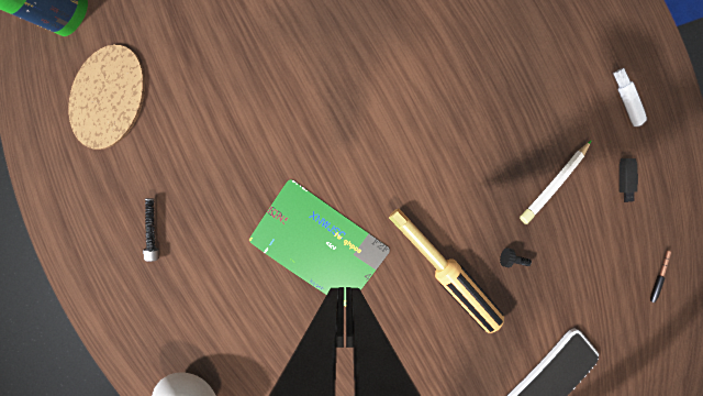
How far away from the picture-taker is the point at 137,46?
20.3 centimetres

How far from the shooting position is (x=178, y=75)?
20.8 centimetres

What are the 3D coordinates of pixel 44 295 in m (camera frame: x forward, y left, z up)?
(1.165, 1.699, -0.538)

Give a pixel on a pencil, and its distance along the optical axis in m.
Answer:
(554, 185), 0.218 m

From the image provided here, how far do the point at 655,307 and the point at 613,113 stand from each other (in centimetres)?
23.6

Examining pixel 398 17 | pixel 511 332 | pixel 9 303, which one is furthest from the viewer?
pixel 9 303

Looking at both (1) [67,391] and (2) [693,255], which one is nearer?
(2) [693,255]

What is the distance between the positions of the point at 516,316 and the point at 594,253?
95 mm

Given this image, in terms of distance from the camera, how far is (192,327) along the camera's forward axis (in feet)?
0.743

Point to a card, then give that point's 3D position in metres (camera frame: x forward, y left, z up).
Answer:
[317,241], at (0.222, 0.023, -0.030)

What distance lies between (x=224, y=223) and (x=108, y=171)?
115 millimetres

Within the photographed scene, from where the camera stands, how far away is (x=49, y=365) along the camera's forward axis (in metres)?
1.207

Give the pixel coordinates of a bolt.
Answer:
[510,259]

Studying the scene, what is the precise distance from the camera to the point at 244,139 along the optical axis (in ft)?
0.704

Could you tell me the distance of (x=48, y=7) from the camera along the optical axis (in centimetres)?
15.1

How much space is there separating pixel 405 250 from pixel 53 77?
1.170 feet

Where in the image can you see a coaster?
[107, 97]

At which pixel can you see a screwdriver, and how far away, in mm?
(454, 278), 209 mm

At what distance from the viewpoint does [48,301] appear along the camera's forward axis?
1.169 metres

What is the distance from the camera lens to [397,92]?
21.5 centimetres

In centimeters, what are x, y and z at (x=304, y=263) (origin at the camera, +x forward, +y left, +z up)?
(22.3, 3.3, -4.6)

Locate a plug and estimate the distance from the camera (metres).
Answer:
(628, 178), 0.217 metres

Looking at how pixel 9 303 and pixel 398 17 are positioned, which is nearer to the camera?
pixel 398 17
